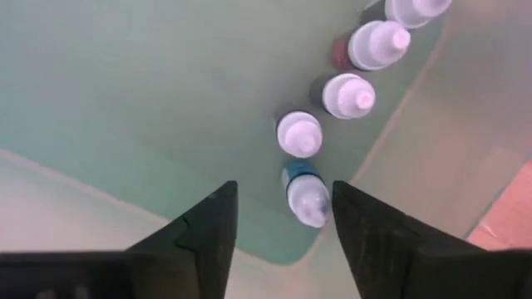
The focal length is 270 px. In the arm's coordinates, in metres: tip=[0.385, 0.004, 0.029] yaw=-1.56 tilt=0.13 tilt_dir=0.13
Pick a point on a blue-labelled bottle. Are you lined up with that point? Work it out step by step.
Blue-labelled bottle: at (307, 195)
Spot straight below the gripper: (291, 193)
Gap right in the image ≈ 0.006 m
Gap up in the image ≈ 0.000 m
Image right, in the arm's axes = (cos(yaw), sin(yaw)) = (cos(-1.56), sin(-1.56)) = (0.011, -1.000)
Image up, in the arm's axes = (-sin(yaw), cos(yaw)) = (1.000, 0.011)
Move = gap right · image right + gap up · image up = 0.006 · (0.011, -1.000) + 0.000 · (1.000, 0.011) = (0.000, -0.006) m
New position = tip + move = (0.385, 0.004) + (0.000, -0.006) = (0.385, -0.002) m
Length of the move = √(0.000² + (-0.006)²) = 0.006 m
Lined up (within 0.02 m)? 0.006 < 0.02, so yes
